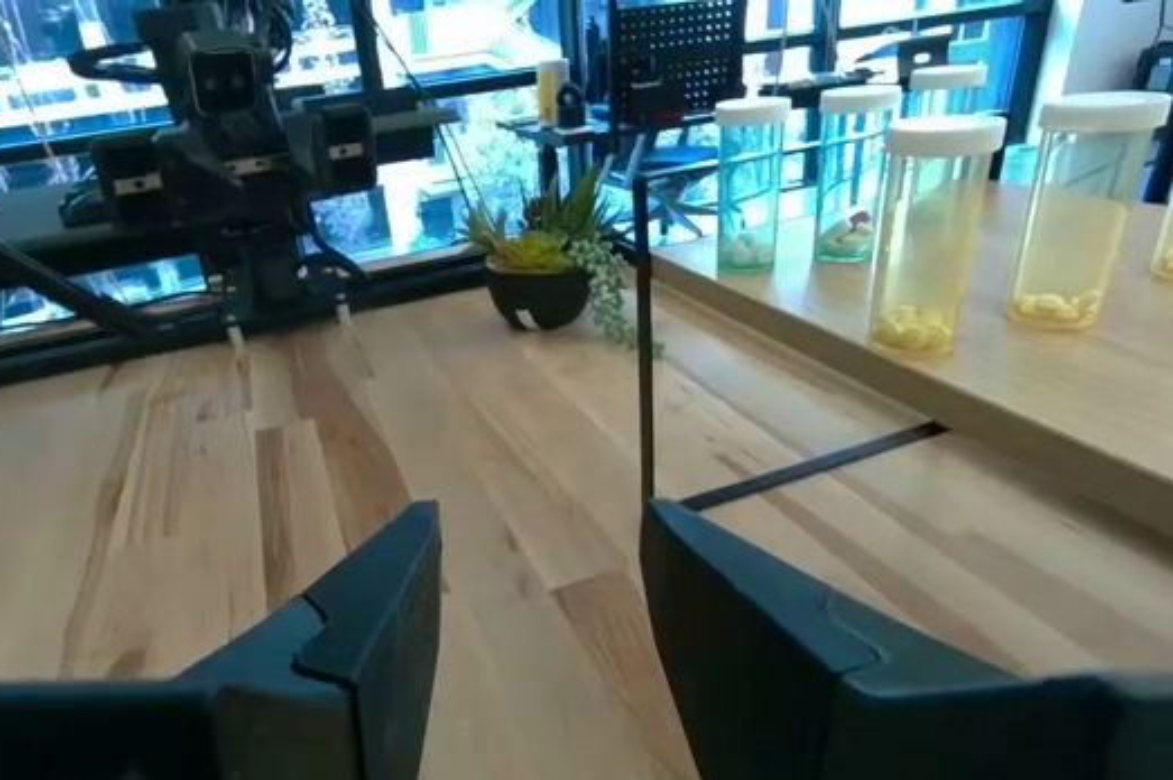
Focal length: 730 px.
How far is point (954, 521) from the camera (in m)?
0.37
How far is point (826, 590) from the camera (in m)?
0.07
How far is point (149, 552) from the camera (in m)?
0.42
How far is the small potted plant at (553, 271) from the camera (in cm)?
65.8
